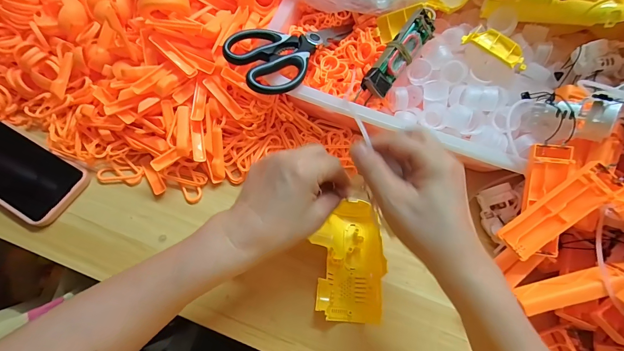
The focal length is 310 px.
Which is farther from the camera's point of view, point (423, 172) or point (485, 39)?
point (485, 39)

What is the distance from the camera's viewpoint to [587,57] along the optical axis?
1.137ft

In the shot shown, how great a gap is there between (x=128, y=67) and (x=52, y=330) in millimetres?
285

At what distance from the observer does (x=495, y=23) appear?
14.47 inches

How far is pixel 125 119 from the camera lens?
0.369 metres

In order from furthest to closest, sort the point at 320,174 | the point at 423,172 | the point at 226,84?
the point at 226,84, the point at 320,174, the point at 423,172

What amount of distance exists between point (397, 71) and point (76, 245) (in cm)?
42.1

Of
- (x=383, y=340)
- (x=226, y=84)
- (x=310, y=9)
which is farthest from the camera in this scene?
(x=310, y=9)

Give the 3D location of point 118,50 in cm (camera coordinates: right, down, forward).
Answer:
(-23.6, -15.3, 38.0)

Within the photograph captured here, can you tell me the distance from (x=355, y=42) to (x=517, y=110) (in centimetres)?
20.6

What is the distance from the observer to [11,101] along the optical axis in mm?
403

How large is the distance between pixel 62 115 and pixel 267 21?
0.945 feet

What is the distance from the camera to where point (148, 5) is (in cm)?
36.2

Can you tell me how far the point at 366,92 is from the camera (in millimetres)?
369

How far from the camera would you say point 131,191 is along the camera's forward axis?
38.3cm

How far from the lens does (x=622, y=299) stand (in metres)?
0.270

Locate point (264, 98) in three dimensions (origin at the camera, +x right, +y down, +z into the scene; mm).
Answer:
(-59, -95, 387)

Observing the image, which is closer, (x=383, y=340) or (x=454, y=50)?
(x=383, y=340)

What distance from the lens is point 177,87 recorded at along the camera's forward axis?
37.3 centimetres

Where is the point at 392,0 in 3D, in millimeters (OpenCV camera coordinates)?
(97, -211, 376)

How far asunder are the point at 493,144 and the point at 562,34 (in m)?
0.211

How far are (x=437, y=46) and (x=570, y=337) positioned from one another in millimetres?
349

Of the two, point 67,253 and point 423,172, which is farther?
point 67,253
